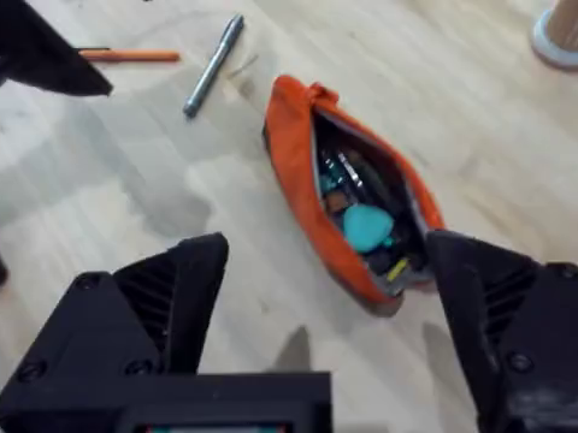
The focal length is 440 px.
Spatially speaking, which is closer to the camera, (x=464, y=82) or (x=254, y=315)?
(x=254, y=315)

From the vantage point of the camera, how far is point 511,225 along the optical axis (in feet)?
1.294

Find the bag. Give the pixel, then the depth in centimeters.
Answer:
(348, 206), 38.6 centimeters

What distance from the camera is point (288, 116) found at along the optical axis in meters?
0.384

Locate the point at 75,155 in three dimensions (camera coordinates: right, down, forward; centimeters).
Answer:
(-22.3, -6.4, 48.1)

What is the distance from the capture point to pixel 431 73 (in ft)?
1.534

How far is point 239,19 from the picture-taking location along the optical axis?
51.4 centimetres

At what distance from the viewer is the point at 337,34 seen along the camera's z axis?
0.503 meters

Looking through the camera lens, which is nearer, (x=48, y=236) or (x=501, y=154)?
(x=501, y=154)

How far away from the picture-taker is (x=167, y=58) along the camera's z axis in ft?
1.677

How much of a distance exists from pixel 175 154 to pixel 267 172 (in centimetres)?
10.1

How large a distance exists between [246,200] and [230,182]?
0.026 metres

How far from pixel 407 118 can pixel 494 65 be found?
0.119 m

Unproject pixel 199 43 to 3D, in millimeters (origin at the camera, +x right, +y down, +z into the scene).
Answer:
(-103, -201, 519)

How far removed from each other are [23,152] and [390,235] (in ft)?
1.297

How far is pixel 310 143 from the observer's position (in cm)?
35.3

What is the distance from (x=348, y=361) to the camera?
1.216 ft

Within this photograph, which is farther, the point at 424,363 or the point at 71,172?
the point at 71,172
